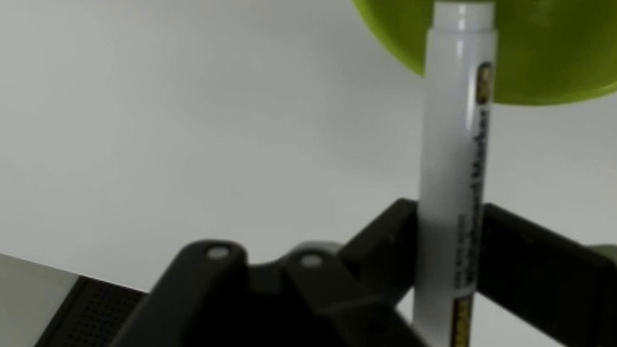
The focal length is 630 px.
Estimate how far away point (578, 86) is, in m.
0.154
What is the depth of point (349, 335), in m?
0.095
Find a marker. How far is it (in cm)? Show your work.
Pixel: (455, 177)
Edge pixels: (419, 179), (483, 183)
Span in the image = sqrt((483 - 419)^2 + (183 - 179)^2) = 64 px
Physical span ≈ 1.4 cm
Depth = focal length * physical span / span in the image = 630 * 1.4 / 64 = 13.8 cm
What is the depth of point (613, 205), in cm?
30.8
